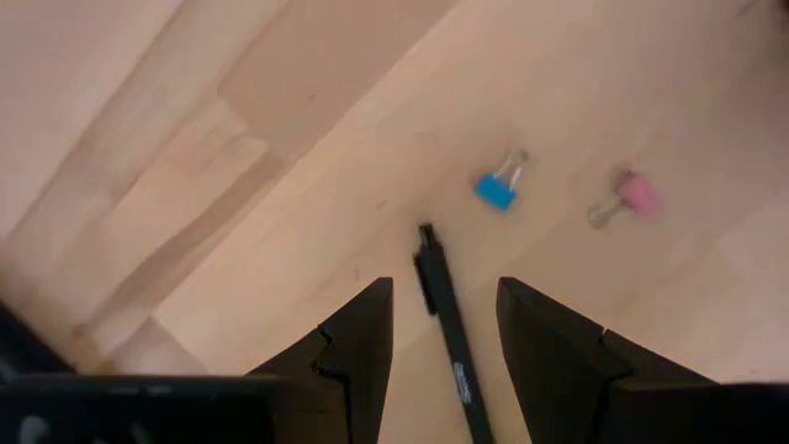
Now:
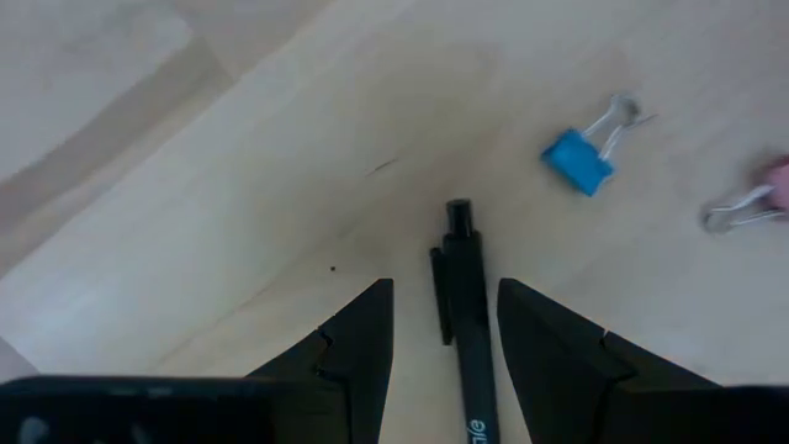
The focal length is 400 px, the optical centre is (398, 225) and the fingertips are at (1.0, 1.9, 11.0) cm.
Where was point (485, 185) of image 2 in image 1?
[441, 212]
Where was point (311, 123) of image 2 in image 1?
[336, 186]
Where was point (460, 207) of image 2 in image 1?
[427, 228]
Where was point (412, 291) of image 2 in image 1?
[405, 282]
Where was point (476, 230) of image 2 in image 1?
[439, 241]
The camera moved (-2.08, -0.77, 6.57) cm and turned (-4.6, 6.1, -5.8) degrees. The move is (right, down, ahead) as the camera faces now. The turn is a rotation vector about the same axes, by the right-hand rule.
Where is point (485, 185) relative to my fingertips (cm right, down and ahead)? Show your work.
Match in image 1: (441, 212)
Lens distortion: small
Corrected for the turn = (441, 212) rotated by (4.6, -6.1, 5.8) degrees = (401, 182)
Shift in x = 401 - 485 = -84 px
Pixels from centre = 401 - 398 = 3 px
Depth = (focal length * move right - pixels from centre * move ahead) / shift = (400 * (-2.08) - 3 * 6.57) / (-84) = (-832 - 19.71) / (-84) = -851.71 / (-84) = 10.1 cm
Right of the camera = (x - centre x) * depth / focal length = (485 - 398) * 10.1 / 400 = 2.2 cm
Down from the camera = (y - centre y) * depth / focal length = (185 - 225) * 10.1 / 400 = -1.0 cm
From the fingertips = (right, down, depth) - fingertips = (2.2, -1.0, 10.1) - (1.0, 1.9, 11.0) = (1.2, -2.9, -0.9) cm
If I closed now, would that point be between the fingertips? no
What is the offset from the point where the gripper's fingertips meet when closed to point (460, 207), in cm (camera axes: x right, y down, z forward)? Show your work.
Match in image 1: (427, 228)
Lens distortion: small
Corrected for the turn = (427, 228) rotated by (4.6, -6.1, 5.8) degrees = (386, 197)
Shift in x = 386 - 460 = -74 px
Pixels from centre = 386 - 398 = -12 px
Depth = (focal length * move right - pixels from centre * move ahead) / shift = (400 * (-2.08) - (-12) * 6.57) / (-74) = (-832 - (-78.84)) / (-74) = -753.16 / (-74) = 10.2 cm
Right of the camera = (x - centre x) * depth / focal length = (460 - 398) * 10.2 / 400 = 1.6 cm
Down from the camera = (y - centre y) * depth / focal length = (207 - 225) * 10.2 / 400 = -0.5 cm
From the fingertips = (right, down, depth) - fingertips = (1.6, -0.5, 10.2) - (1.0, 1.9, 11.0) = (0.6, -2.4, -0.8) cm
If I closed now, would that point be between the fingertips? no
